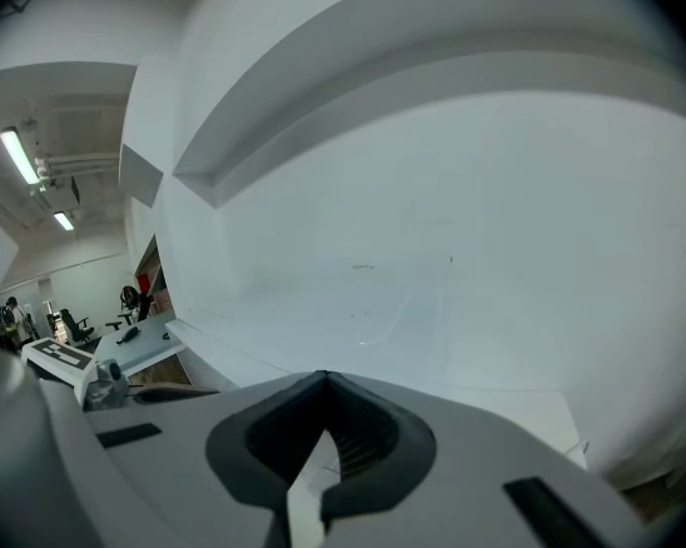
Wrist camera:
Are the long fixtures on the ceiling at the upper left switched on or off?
Switched on
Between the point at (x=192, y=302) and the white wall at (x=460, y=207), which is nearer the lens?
white wall at (x=460, y=207)
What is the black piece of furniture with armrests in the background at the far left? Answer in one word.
Chair
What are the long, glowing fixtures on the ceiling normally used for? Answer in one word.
Lighting
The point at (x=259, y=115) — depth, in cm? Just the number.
38.6
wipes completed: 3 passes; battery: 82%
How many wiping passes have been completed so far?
3 passes
